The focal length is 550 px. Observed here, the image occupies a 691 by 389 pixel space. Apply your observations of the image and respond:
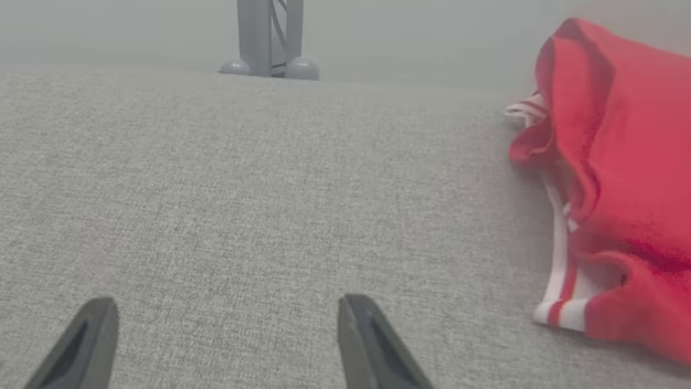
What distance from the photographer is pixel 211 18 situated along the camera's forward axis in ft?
2.013

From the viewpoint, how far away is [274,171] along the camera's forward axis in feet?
0.774

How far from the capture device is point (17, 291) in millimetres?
161

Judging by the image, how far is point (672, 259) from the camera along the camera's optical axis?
0.184 metres

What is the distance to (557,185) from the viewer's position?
0.757 feet

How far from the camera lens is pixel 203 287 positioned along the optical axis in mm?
173

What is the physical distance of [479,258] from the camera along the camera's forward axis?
20.3 cm

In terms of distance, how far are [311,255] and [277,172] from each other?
0.179 ft

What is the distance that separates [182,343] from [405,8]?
1.722ft

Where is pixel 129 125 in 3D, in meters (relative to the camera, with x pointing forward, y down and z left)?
(0.262, -0.035, 0.106)

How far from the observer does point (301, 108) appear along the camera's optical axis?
0.295 m

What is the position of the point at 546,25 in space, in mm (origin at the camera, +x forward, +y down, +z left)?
(618, -163, -193)

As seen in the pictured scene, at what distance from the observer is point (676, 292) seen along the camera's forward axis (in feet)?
0.587

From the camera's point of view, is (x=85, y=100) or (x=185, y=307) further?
(x=85, y=100)

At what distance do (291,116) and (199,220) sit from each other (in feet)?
0.333

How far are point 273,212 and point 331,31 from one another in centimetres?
45.7

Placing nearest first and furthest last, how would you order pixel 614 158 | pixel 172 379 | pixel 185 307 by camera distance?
pixel 172 379
pixel 185 307
pixel 614 158

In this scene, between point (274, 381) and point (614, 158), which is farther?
point (614, 158)

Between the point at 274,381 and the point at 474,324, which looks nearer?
the point at 274,381

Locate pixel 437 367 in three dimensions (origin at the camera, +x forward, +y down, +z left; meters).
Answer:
(0.160, 0.050, -0.026)

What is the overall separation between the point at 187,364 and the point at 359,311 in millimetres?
74

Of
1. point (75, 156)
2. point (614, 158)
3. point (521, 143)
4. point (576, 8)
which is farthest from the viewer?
point (576, 8)

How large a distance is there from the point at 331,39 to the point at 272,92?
0.344 metres
